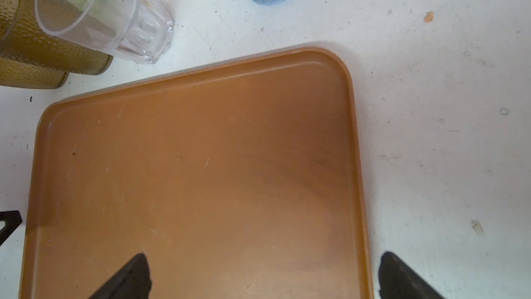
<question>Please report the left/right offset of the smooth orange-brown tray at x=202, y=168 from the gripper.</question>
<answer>From here, 5.1 centimeters to the left.</answer>
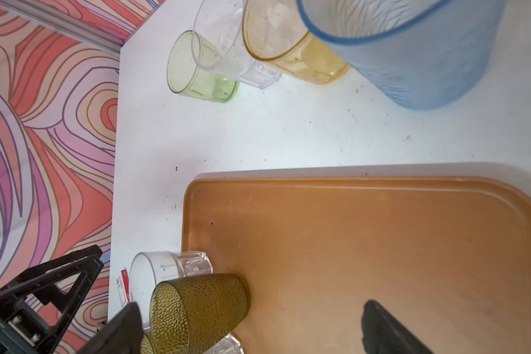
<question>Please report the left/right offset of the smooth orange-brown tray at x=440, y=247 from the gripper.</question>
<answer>From here, 14.7 centimeters to the right.</answer>
